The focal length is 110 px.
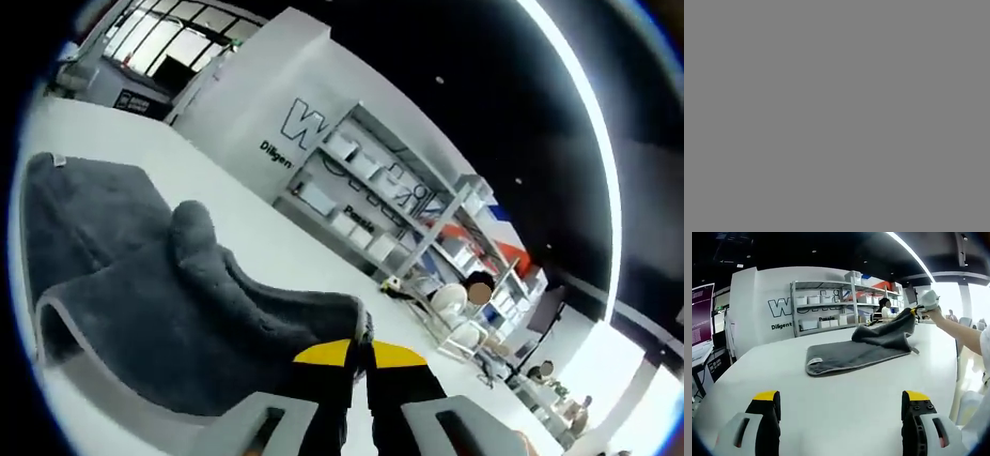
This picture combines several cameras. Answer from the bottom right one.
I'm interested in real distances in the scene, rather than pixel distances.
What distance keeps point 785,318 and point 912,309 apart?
2.654 metres

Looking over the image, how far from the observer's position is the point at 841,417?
0.129 metres

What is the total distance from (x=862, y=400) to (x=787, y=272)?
319.1cm

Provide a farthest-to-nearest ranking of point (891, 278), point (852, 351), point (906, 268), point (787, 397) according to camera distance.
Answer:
point (891, 278) → point (906, 268) → point (852, 351) → point (787, 397)

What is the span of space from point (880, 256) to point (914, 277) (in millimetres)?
3031

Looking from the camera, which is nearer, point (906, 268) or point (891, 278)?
point (906, 268)

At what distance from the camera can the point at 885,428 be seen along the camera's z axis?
0.097 meters

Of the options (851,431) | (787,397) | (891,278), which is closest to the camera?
(851,431)

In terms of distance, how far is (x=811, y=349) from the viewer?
0.489 meters

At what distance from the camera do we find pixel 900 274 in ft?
11.800

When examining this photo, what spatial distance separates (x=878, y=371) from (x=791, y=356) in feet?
1.212

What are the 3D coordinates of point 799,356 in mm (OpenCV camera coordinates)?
(-178, 50, 438)

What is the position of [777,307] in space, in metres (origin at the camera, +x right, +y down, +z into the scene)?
(-1.552, -0.912, 2.234)

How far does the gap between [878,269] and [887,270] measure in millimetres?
402

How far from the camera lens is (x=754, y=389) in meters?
0.190

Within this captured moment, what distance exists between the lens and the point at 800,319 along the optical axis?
260.4cm

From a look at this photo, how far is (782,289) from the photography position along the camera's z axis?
2205mm

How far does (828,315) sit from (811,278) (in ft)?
3.972

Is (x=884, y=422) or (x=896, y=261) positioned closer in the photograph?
(x=884, y=422)

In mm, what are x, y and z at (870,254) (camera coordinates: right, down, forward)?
(904, -2671, 2339)

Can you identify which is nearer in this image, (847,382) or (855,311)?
(847,382)

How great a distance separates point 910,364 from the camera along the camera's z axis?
0.835 ft

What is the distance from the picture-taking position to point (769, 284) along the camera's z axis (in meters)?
1.981
